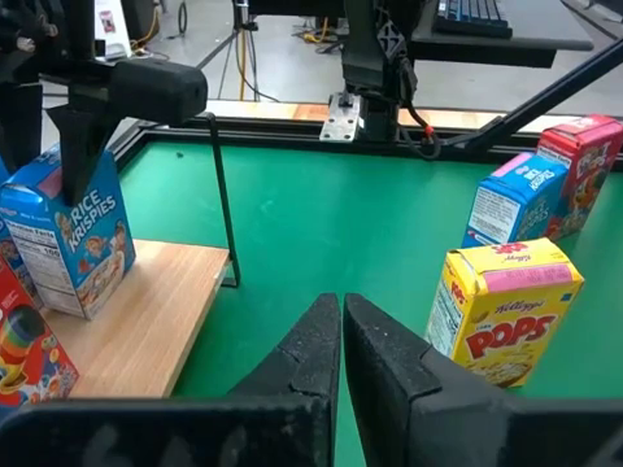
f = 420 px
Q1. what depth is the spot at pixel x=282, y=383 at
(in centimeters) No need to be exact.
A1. 6 cm

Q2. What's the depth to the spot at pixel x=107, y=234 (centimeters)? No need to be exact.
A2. 33 cm

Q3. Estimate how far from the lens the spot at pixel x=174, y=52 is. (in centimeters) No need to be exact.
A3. 361 cm

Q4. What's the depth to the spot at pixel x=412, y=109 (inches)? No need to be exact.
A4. 23 in

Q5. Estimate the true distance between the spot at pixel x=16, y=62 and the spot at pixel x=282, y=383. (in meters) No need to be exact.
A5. 0.22 m

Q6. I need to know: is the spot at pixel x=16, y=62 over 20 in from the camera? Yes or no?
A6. No

